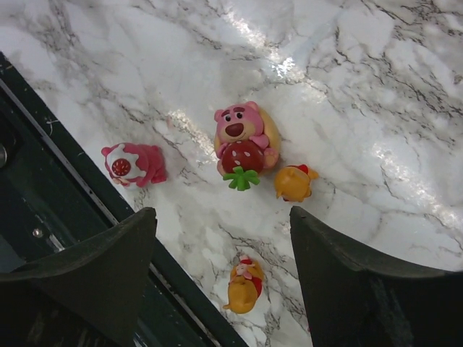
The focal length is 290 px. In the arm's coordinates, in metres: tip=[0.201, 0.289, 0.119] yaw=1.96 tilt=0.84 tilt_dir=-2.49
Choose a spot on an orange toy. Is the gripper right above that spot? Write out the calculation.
Orange toy: at (293, 180)
Going straight down, the gripper lands at: (259, 189)
Gap right in the image: about 0.032 m
Gap up in the image: about 0.013 m
Image right, in the arm's axes = (cos(yaw), sin(yaw)) = (cos(1.96), sin(1.96)) = (-0.379, 0.925)
Image up, in the arm's axes = (-sin(yaw), cos(yaw)) = (-0.925, -0.379)
Move = gap right * image right + gap up * image up = 0.032 * (-0.379, 0.925) + 0.013 * (-0.925, -0.379) = (-0.024, 0.025) m
Target = tip + move = (0.201, 0.289) + (-0.024, 0.025) = (0.177, 0.314) m
Length of the move = sqrt((-0.024)^2 + 0.025^2) = 0.035 m
Lined up (within 0.02 m)? 0.035 >= 0.02, so no
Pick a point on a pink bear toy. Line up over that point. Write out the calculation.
Pink bear toy: at (134, 165)
Going straight down, the gripper lands at: (259, 189)
Gap right in the image: about -0.090 m
Gap up in the image: about 0.023 m
Image right, in the arm's axes = (cos(yaw), sin(yaw)) = (cos(1.96), sin(1.96)) = (-0.379, 0.925)
Image up, in the arm's axes = (-sin(yaw), cos(yaw)) = (-0.925, -0.379)
Move = gap right * image right + gap up * image up = -0.090 * (-0.379, 0.925) + 0.023 * (-0.925, -0.379) = (0.013, -0.092) m
Target = tip + move = (0.201, 0.289) + (0.013, -0.092) = (0.214, 0.197) m
Length of the move = sqrt(0.013^2 + (-0.092)^2) = 0.093 m
Lined up to begin with (within 0.02 m)? 0.093 >= 0.02, so no
